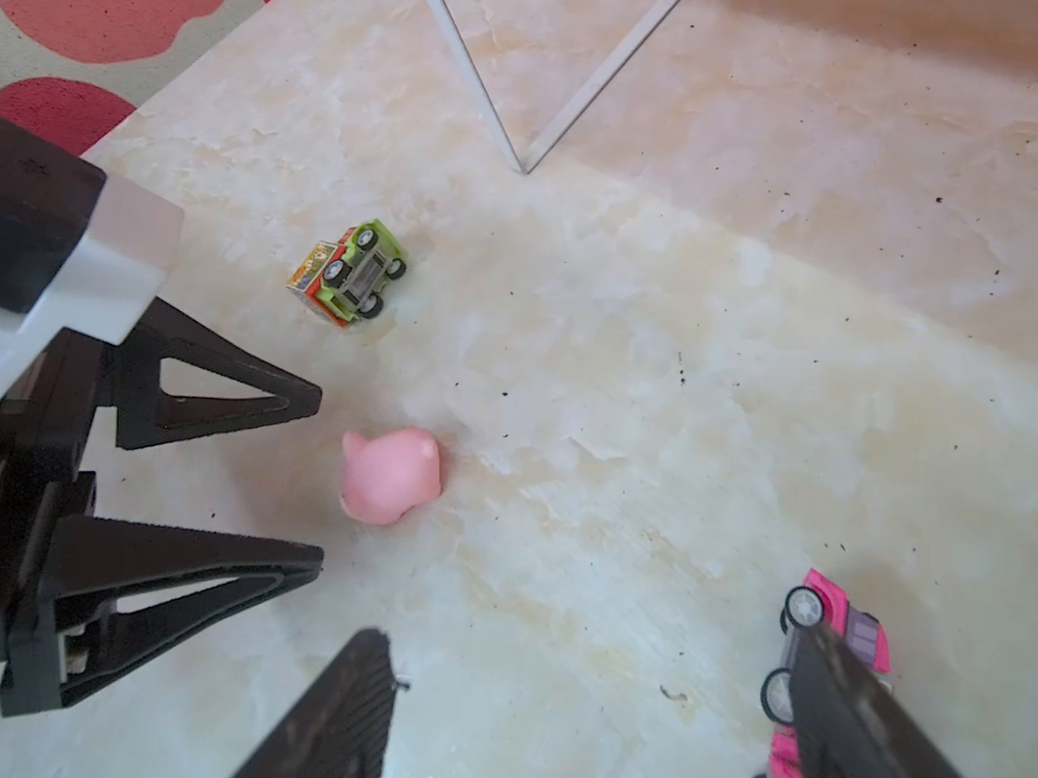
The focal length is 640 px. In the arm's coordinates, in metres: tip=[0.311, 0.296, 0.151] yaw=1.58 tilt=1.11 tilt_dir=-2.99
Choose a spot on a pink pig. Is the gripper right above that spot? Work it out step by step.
Pink pig: pixel (386, 482)
Going straight down, the gripper lands at: (707, 737)
Gap right in the image ≈ -0.122 m
Gap up in the image ≈ 0.084 m
Image right, in the arm's axes = (cos(yaw), sin(yaw)) = (cos(1.58), sin(1.58)) = (-0.009, 1.000)
Image up, in the arm's axes = (-sin(yaw), cos(yaw)) = (-1.000, -0.009)
Move = gap right · image right + gap up · image up = -0.122 · (-0.009, 1.000) + 0.084 · (-1.000, -0.009) = (-0.083, -0.123) m
Target = tip + move = (0.311, 0.296) + (-0.083, -0.123) = (0.228, 0.173) m
Distance to move = √((-0.083)² + (-0.123)²) = 0.148 m
Lined up (within 0.02 m)? 0.148 ≥ 0.02, so no
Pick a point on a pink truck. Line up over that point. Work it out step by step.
Pink truck: pixel (813, 601)
Going straight down, the gripper lands at: (707, 737)
Gap right in the image ≈ 0.038 m
Gap up in the image ≈ 0.032 m
Image right, in the arm's axes = (cos(yaw), sin(yaw)) = (cos(1.58), sin(1.58)) = (-0.009, 1.000)
Image up, in the arm's axes = (-sin(yaw), cos(yaw)) = (-1.000, -0.009)
Move = gap right · image right + gap up · image up = 0.038 · (-0.009, 1.000) + 0.032 · (-1.000, -0.009) = (-0.032, 0.038) m
Target = tip + move = (0.311, 0.296) + (-0.032, 0.038) = (0.279, 0.334) m
Distance to move = √((-0.032)² + 0.038²) = 0.050 m
Already lined up (within 0.02 m)? 0.050 ≥ 0.02, so no
